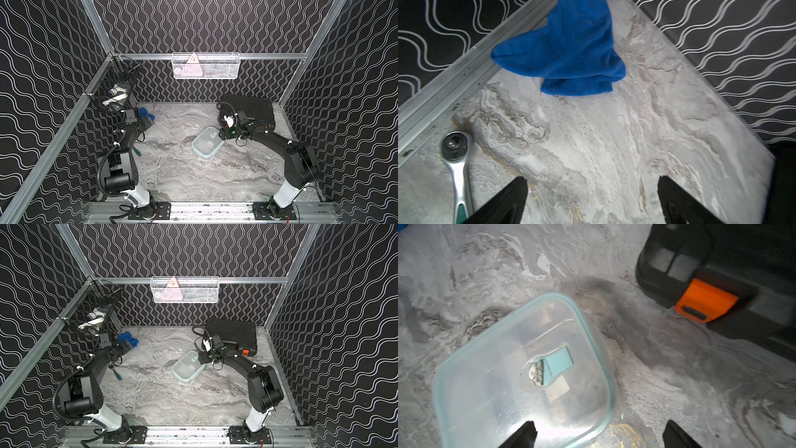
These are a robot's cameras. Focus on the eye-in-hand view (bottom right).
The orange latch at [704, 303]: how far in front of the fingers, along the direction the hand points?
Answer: 2.8 in from the fingertips.
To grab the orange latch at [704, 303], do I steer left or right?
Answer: My answer: right.
